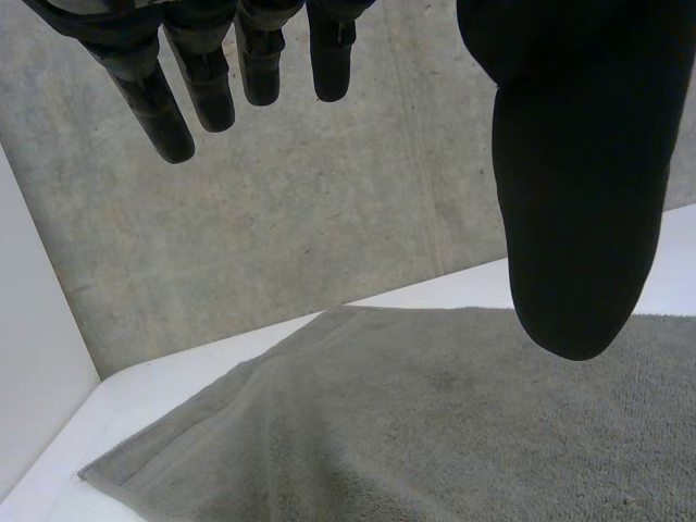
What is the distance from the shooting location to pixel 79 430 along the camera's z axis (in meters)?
0.50

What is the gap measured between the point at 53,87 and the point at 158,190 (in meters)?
0.18

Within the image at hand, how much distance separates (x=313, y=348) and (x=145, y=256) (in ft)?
0.98

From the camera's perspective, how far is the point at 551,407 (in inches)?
12.92

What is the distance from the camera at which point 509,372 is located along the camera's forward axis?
386 mm

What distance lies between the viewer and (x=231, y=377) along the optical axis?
0.53 m

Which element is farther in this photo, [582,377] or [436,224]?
[436,224]

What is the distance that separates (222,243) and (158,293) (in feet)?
0.41

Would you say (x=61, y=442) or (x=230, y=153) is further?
(x=230, y=153)

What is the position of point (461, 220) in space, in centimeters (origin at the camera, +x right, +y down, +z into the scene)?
(18.7, -7.4, 71.0)

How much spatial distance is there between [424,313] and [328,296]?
189mm

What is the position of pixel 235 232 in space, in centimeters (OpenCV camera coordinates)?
(-17.3, -4.9, 65.1)

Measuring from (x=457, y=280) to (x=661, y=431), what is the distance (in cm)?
40.9

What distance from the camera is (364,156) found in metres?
0.66

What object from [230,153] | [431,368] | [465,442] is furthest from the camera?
[230,153]

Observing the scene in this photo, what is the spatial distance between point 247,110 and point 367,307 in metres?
0.34

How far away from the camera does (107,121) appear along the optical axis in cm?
58.9

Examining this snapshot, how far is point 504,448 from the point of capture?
300mm

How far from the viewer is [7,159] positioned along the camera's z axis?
57.7 cm

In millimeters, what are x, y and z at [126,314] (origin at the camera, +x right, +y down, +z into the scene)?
(-339, 77, 648)

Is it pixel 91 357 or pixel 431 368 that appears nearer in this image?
pixel 431 368

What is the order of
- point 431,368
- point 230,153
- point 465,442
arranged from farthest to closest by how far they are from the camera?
point 230,153 → point 431,368 → point 465,442

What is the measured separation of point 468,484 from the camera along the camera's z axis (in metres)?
0.28
